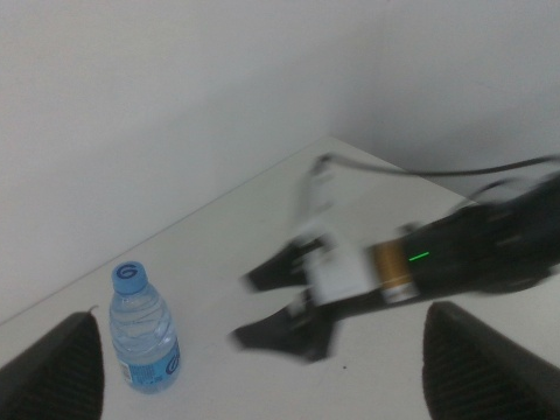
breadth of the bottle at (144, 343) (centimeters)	5.9
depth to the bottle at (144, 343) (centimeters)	50.4
